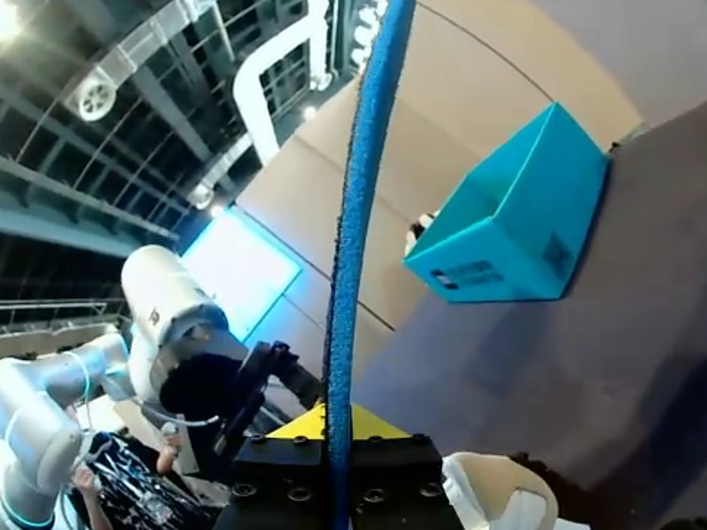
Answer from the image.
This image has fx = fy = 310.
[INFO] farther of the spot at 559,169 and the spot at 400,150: the spot at 400,150
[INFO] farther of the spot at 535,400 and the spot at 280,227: the spot at 280,227
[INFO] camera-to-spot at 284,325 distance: 1.8 meters
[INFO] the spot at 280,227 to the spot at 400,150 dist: 1.0 meters
